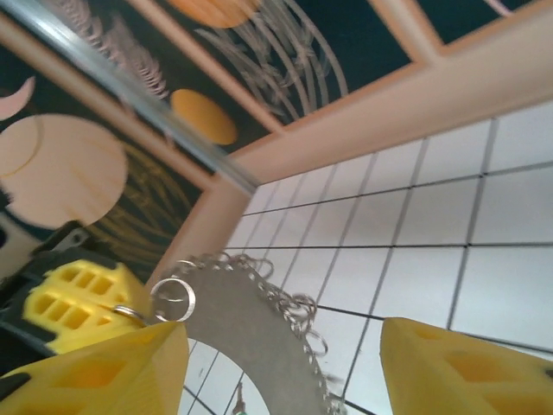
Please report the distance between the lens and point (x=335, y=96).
Point (x=335, y=96) lies at roughly 58.6 centimetres from the camera.

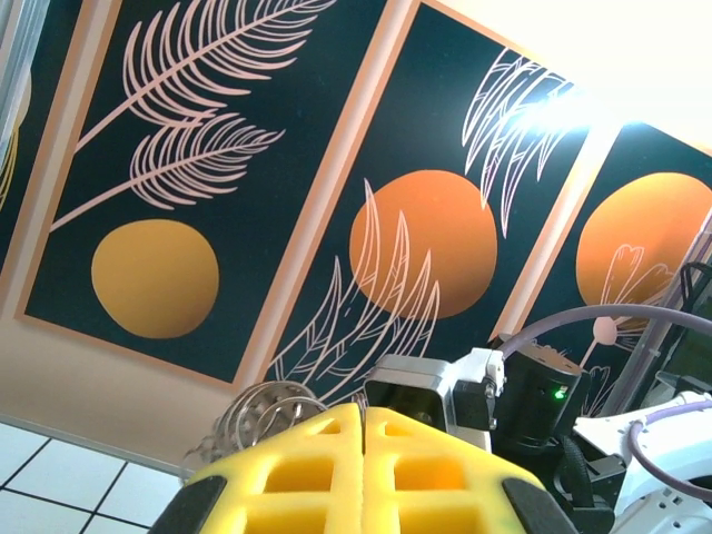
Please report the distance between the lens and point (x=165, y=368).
Point (x=165, y=368) lies at roughly 65.5 centimetres from the camera.

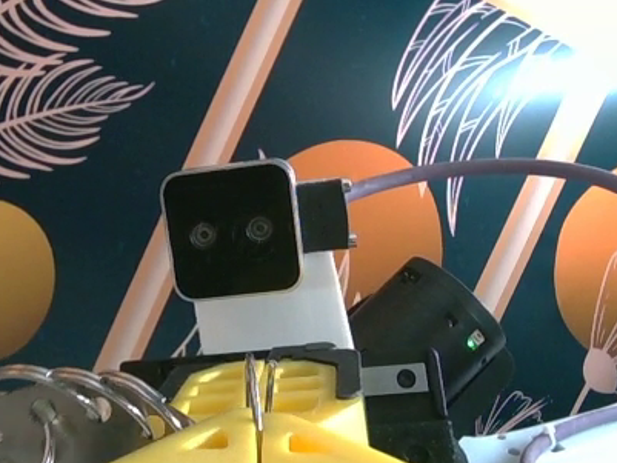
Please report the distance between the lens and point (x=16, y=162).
Point (x=16, y=162) lies at roughly 59.7 centimetres from the camera.

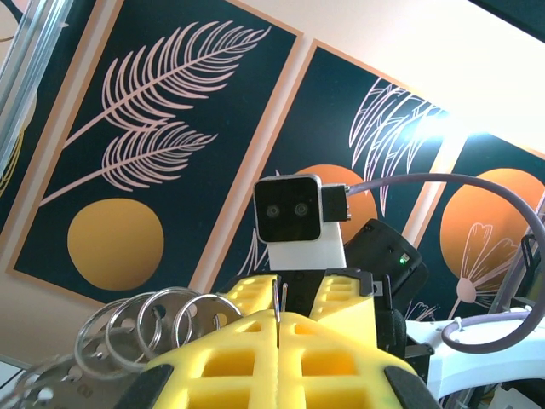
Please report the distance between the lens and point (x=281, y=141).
Point (x=281, y=141) lies at roughly 64.1 centimetres from the camera.

